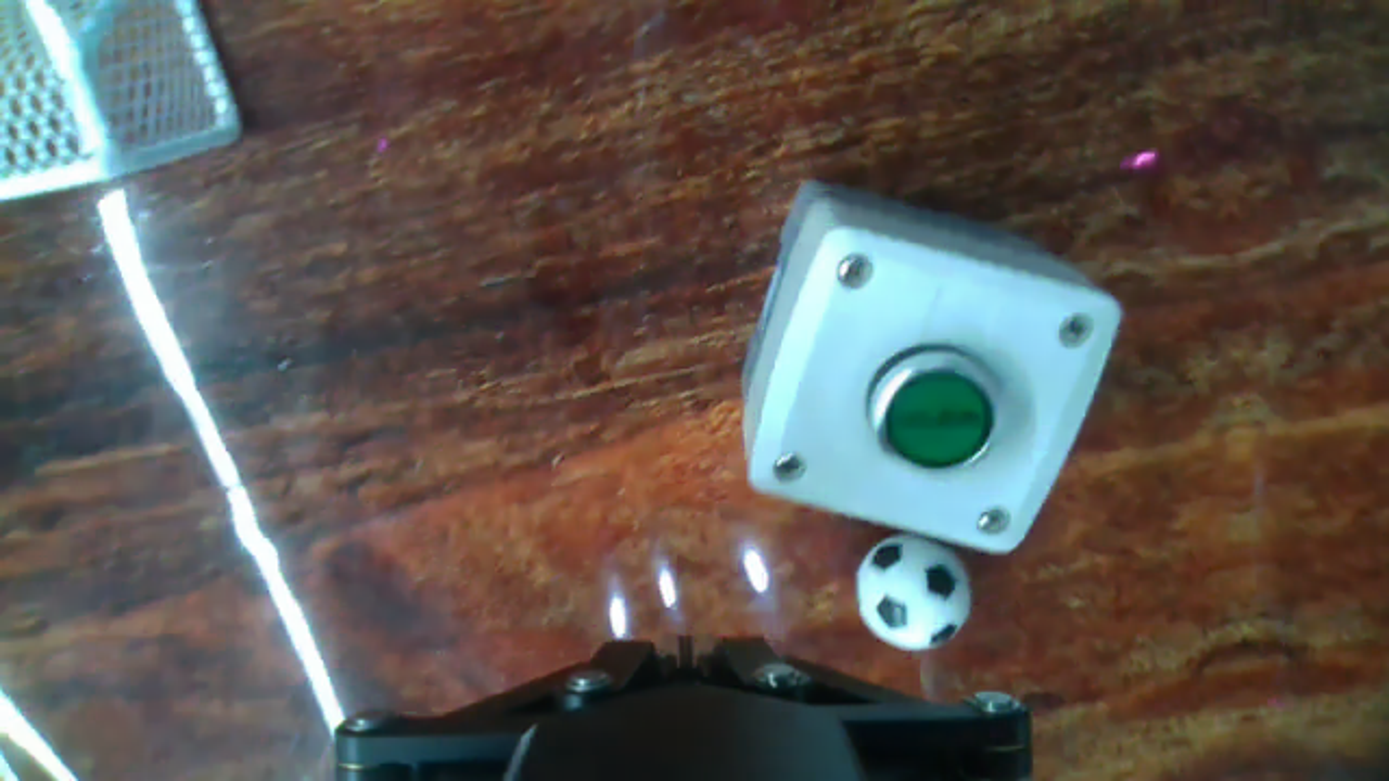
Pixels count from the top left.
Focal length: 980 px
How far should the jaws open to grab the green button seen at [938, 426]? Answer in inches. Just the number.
0.9

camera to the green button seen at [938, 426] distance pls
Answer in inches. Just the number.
8.7

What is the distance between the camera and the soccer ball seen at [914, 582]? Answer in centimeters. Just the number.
29.8

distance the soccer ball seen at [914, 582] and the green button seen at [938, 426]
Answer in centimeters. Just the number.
9.3

